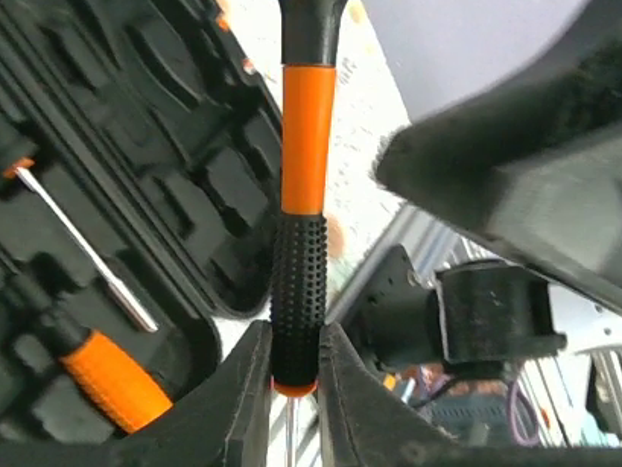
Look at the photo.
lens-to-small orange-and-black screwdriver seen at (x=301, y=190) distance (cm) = 13.3
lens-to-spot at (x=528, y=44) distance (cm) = 64.2
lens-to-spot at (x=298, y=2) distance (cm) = 12.1
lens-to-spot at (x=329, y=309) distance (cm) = 47.5
